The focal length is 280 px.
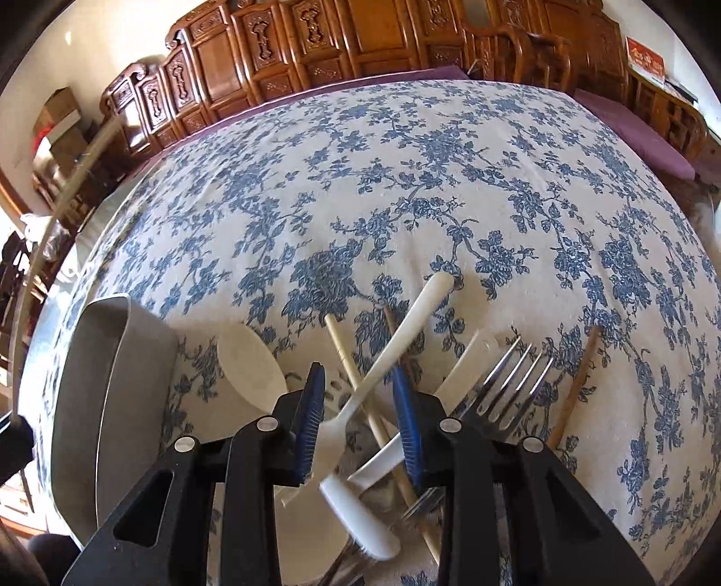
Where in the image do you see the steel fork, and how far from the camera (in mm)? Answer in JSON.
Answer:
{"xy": [509, 387], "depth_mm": 124}

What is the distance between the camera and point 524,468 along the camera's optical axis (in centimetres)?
5.4

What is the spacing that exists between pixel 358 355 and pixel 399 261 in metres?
0.07

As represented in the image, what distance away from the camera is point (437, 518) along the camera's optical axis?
9.9 cm

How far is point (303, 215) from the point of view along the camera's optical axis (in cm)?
22.6

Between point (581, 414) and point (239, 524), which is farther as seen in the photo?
point (581, 414)

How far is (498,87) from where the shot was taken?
1.104 feet

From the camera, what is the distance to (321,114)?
0.36 meters

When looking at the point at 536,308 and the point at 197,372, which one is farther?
the point at 197,372

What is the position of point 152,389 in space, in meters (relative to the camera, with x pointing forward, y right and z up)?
(0.150, -0.145, -0.060)

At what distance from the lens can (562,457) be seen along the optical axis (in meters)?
0.10

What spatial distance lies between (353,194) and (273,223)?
0.07 m

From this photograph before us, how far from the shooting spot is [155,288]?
0.23 meters

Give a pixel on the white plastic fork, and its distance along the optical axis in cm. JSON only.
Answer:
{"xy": [383, 356], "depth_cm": 14.0}

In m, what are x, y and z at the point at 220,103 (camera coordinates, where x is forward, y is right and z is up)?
(0.923, -0.644, 0.933)

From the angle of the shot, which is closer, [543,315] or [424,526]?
[424,526]

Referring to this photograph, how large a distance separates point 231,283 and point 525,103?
1.572ft

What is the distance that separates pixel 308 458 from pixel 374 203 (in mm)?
193

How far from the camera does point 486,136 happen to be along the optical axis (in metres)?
0.24
